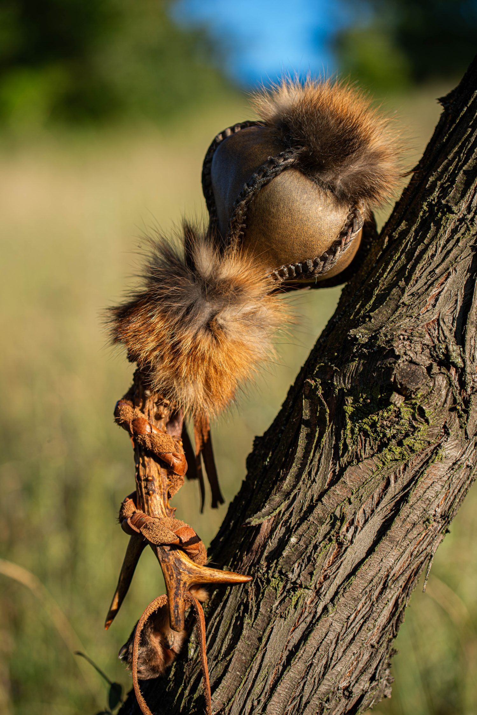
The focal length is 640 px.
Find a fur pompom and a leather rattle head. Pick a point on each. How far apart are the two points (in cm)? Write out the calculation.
Fur pompom: pixel (199, 321), depth ≈ 28.0 cm
Leather rattle head: pixel (301, 179), depth ≈ 27.5 cm
Difference across the image ≈ 7.5 cm
Depth difference = 28.0 - 27.5 = 0.5 cm
Distance = √(difference across the image² + depth difference²) = √(7.5² + 0.5²) = 7.5 cm
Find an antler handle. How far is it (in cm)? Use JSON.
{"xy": [156, 500], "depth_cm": 29.0}
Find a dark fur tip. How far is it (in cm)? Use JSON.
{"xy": [335, 138], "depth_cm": 27.5}
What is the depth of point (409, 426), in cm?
26.1
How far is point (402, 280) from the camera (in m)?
0.274
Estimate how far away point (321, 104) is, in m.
0.281
